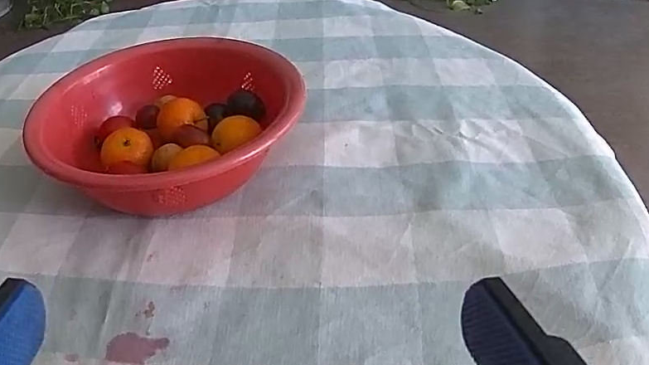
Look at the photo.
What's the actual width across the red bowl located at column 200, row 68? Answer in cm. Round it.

Around 18 centimeters across.

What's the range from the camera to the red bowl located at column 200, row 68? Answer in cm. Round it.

About 42 centimeters.

